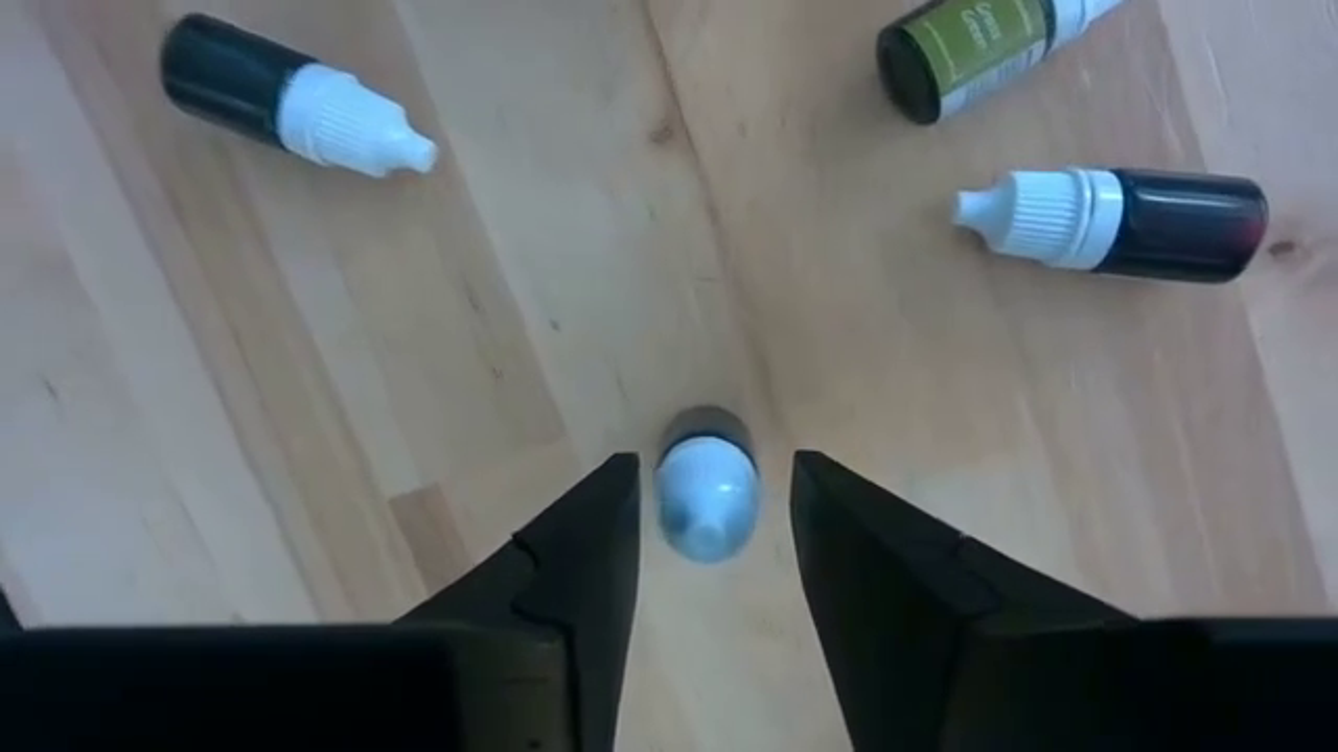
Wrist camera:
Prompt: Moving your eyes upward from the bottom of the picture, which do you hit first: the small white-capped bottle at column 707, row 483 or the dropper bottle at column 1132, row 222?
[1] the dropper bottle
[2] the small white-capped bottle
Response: 2

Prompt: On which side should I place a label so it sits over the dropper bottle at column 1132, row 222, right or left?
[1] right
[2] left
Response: 1

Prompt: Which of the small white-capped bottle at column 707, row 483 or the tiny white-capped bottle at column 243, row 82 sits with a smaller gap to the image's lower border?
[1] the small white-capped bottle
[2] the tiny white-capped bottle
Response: 1

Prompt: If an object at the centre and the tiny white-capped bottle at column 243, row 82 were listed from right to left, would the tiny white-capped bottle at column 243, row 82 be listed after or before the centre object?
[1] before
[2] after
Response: 2

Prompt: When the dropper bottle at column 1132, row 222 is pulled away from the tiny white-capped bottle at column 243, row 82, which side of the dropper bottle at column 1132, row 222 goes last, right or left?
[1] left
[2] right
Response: 1

